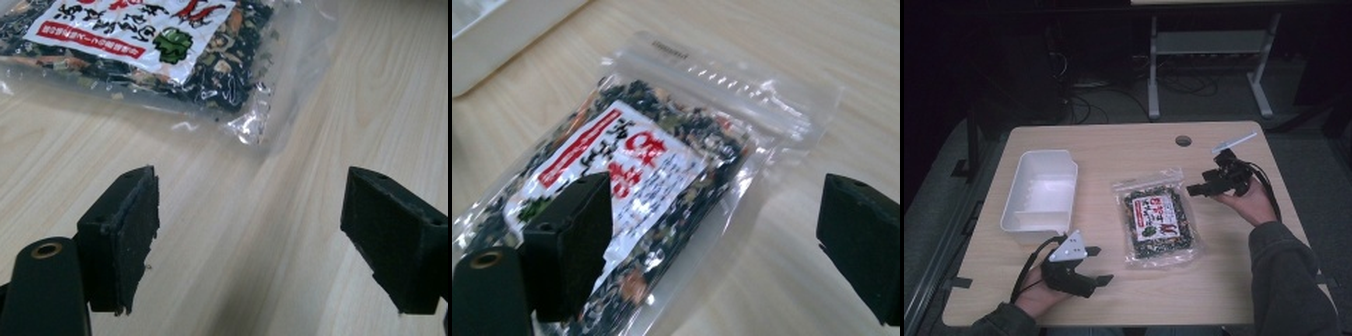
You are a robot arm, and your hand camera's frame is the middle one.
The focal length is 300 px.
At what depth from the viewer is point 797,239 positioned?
175 millimetres

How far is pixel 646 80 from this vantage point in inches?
10.28

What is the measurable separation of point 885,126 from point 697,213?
132 millimetres

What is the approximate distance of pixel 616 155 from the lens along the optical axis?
0.698ft

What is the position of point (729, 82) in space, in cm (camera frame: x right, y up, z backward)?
(4.2, 6.7, -23.7)

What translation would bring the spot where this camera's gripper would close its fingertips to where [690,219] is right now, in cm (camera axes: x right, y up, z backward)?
(-0.3, -2.3, -7.6)

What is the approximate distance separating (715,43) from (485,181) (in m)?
0.228

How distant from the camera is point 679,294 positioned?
7.09 inches

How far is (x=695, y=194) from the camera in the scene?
19.2 centimetres

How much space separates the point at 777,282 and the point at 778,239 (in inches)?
0.94

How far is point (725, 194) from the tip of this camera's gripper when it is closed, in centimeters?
8.9

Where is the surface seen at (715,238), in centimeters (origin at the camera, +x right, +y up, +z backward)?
(2.5, -4.4, -18.8)

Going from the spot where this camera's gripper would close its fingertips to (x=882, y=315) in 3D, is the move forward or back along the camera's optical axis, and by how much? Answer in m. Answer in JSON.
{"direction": "back", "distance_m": 0.042}

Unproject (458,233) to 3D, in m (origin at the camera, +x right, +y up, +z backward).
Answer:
(-0.173, -0.052, -0.245)

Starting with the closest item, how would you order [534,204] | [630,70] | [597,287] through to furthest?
[597,287] < [534,204] < [630,70]

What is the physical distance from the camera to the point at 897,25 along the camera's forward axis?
0.720ft

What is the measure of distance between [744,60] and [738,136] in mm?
72

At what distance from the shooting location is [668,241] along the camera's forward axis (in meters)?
0.184

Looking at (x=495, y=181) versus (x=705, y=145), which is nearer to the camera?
(x=705, y=145)

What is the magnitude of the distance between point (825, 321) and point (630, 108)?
18.4cm

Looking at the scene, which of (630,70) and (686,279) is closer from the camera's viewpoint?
(686,279)

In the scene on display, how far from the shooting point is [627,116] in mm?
226

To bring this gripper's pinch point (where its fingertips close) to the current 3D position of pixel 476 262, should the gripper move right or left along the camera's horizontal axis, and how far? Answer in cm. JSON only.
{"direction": "left", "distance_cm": 5.4}

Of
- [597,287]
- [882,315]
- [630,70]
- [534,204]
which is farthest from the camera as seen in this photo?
[630,70]

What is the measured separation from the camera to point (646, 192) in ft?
0.646

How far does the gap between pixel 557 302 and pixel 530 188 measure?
6.83 inches

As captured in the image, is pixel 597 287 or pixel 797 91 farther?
pixel 797 91
